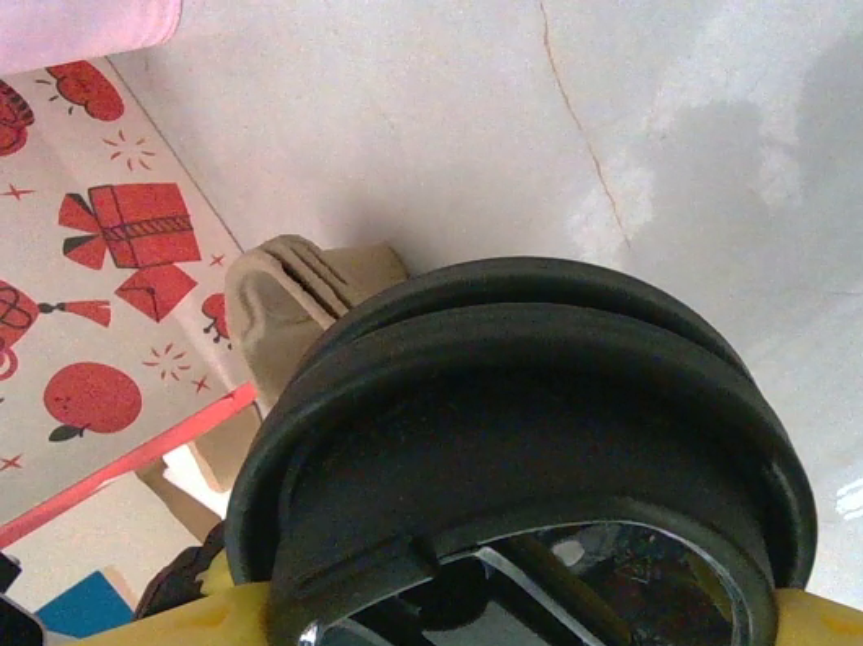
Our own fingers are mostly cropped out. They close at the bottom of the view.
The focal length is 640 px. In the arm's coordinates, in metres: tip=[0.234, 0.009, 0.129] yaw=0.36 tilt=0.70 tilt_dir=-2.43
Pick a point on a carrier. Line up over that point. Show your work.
Carrier: pixel (311, 277)
Spot straight below the gripper: (527, 619)
Gap right in the image ≈ -0.147 m
Gap up in the image ≈ -0.024 m (measured in the arm's xy plane; from this camera angle, the point appears above the landing spot)
Image right, in the arm's axes = (cos(yaw), sin(yaw)) = (cos(0.36), sin(0.36)) = (0.936, 0.352)
Image up, in the arm's axes = (-sin(yaw), cos(yaw)) = (-0.352, 0.936)
Move = gap right × image right + gap up × image up = -0.147 × (0.936, 0.352) + (-0.024) × (-0.352, 0.936) = (-0.129, -0.074) m
Target = tip + move = (0.234, 0.009) + (-0.129, -0.074) = (0.105, -0.065) m
Distance to move = √((-0.129)² + (-0.074)²) = 0.149 m
Lined up to begin with (within 0.02 m)? 0.149 ≥ 0.02, so no
